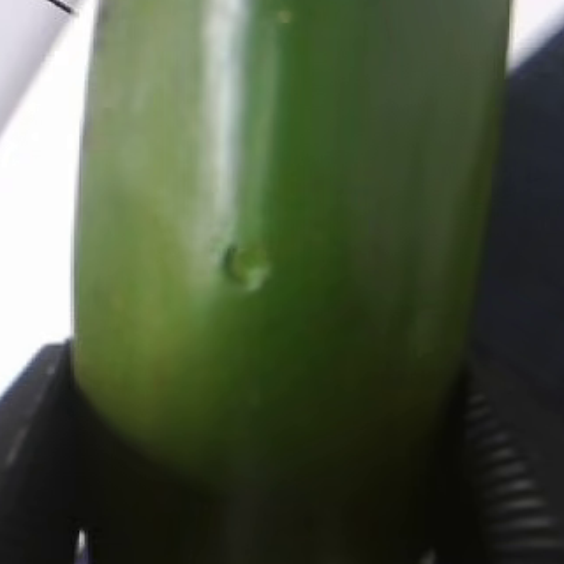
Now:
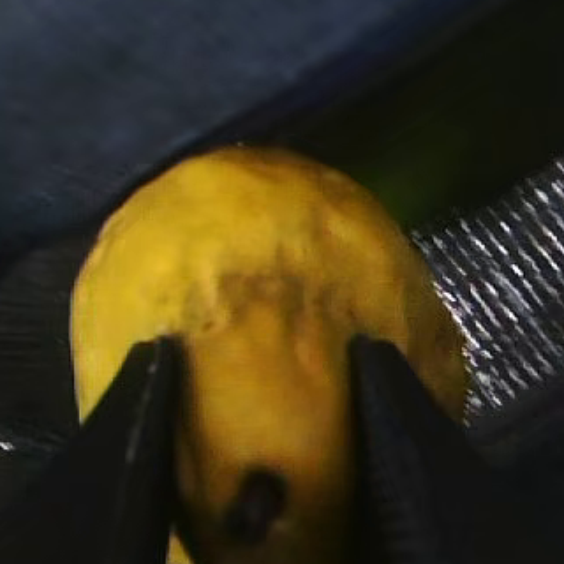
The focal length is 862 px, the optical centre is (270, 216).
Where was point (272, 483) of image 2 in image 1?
moved
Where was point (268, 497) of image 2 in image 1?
moved
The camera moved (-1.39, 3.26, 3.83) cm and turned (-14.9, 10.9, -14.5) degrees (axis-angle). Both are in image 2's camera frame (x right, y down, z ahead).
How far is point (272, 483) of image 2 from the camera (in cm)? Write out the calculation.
Same point in image 1: it moved, so can't triangulate
Depth ≈ 10.0 cm
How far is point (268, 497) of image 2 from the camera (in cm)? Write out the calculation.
Same point in image 1: it moved, so can't triangulate
Depth ≈ 9.9 cm
